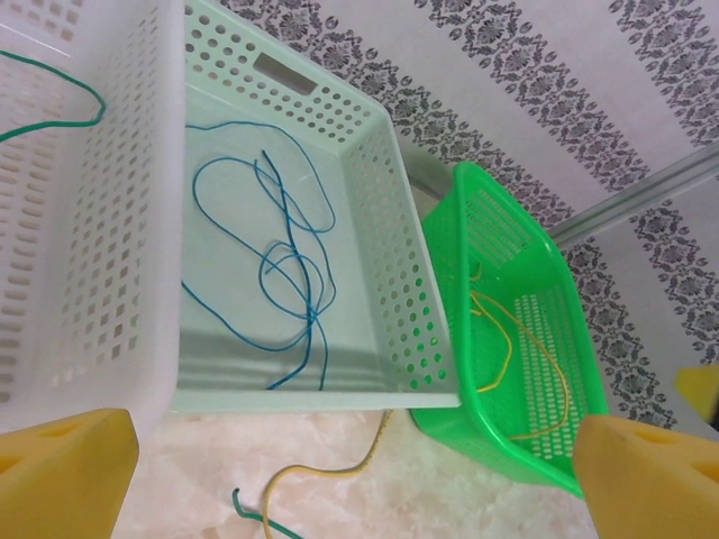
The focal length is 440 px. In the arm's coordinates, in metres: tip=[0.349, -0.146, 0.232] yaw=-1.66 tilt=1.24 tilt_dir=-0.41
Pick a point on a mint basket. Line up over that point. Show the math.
Mint basket: pixel (417, 292)
Where the gripper would land: (63, 533)
Gap right in the image ≈ 0.206 m
Gap up in the image ≈ 0.208 m
Image right, in the arm's axes = (cos(yaw), sin(yaw)) = (cos(-1.66), sin(-1.66)) = (-0.089, -0.996)
Image up, in the arm's axes = (-sin(yaw), cos(yaw)) = (0.996, -0.089)
Move = gap right * image right + gap up * image up = 0.206 * (-0.089, -0.996) + 0.208 * (0.996, -0.089) = (0.189, -0.224) m
Goal = tip + move = (0.349, -0.146) + (0.189, -0.224) = (0.538, -0.370) m
Length of the move = sqrt(0.189^2 + (-0.224)^2) = 0.293 m
Lined up already (within 0.02 m)? 0.293 >= 0.02, so no
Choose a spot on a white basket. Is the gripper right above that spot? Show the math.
White basket: pixel (100, 281)
Where the gripper would land: (63, 533)
Gap right in the image ≈ -0.038 m (as if seen from straight overhead; perspective puts the point's pixel right of the landing spot)
Gap up in the image ≈ 0.107 m
Image right, in the arm's axes = (cos(yaw), sin(yaw)) = (cos(-1.66), sin(-1.66)) = (-0.089, -0.996)
Image up, in the arm's axes = (-sin(yaw), cos(yaw)) = (0.996, -0.089)
Move = gap right * image right + gap up * image up = -0.038 * (-0.089, -0.996) + 0.107 * (0.996, -0.089) = (0.110, 0.028) m
Goal = tip + move = (0.349, -0.146) + (0.110, 0.028) = (0.459, -0.118) m
Length of the move = sqrt(0.110^2 + 0.028^2) = 0.114 m
Lined up (within 0.02 m)? 0.114 >= 0.02, so no
